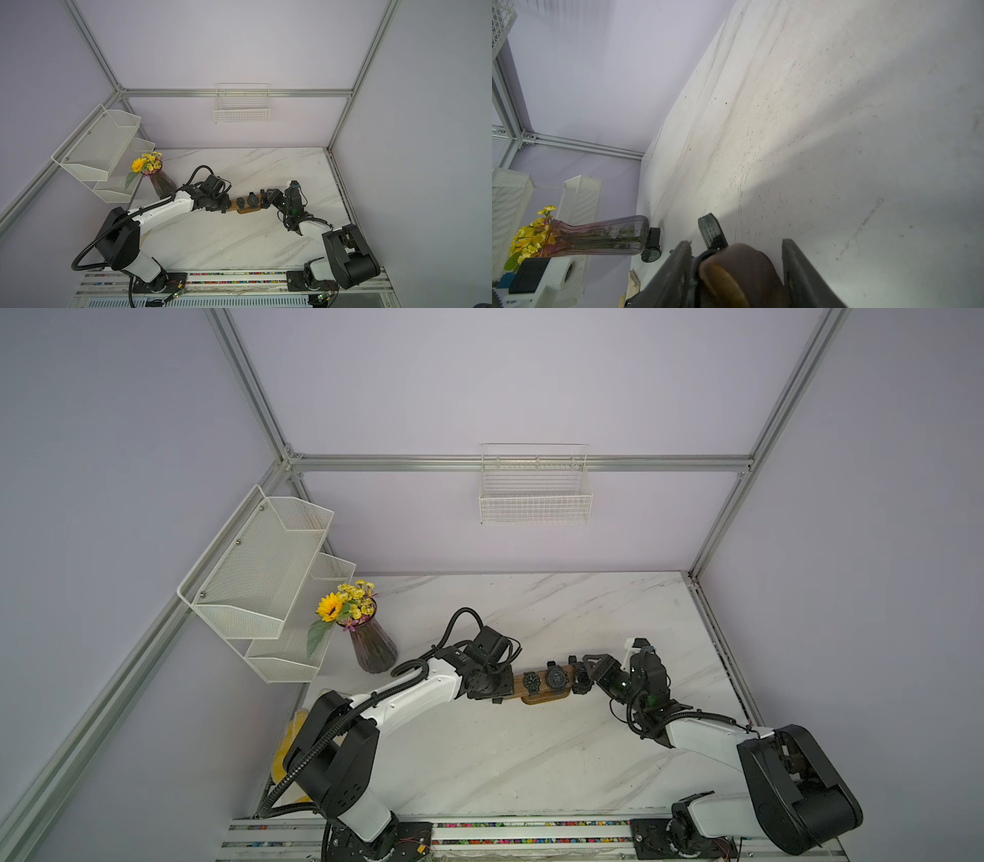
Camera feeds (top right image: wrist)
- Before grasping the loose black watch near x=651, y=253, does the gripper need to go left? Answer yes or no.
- Yes.
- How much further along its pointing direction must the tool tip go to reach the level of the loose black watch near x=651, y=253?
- 191mm ahead.
